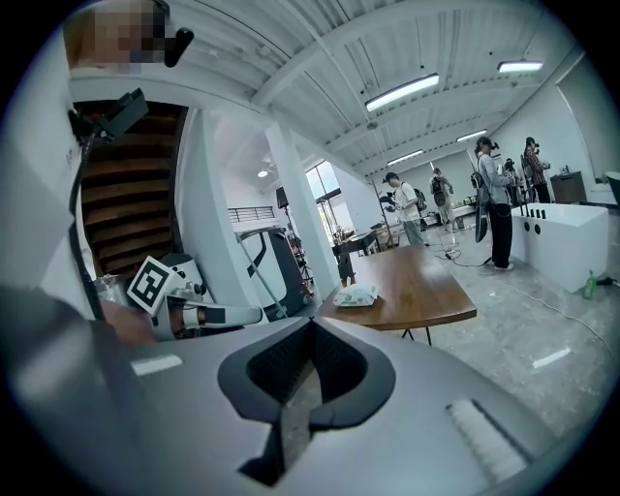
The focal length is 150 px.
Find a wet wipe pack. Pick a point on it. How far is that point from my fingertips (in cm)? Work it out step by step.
Where the fingertips would meet: at (302, 314), depth ≈ 10.7 cm
Wet wipe pack: at (357, 295), depth ≈ 54.7 cm
Forward = object depth - fingertip depth = 54.7 - 10.7 = 44.0 cm
Right of the fingertips ≈ 18.9 cm
Down from the fingertips ≈ 14.5 cm
Straight-line distance = √(forward² + right² + down²) = √(44.0² + 18.9² + 14.5²) = 50.0 cm
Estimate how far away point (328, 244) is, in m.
1.67
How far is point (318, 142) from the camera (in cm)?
239.3
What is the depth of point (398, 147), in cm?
336.3
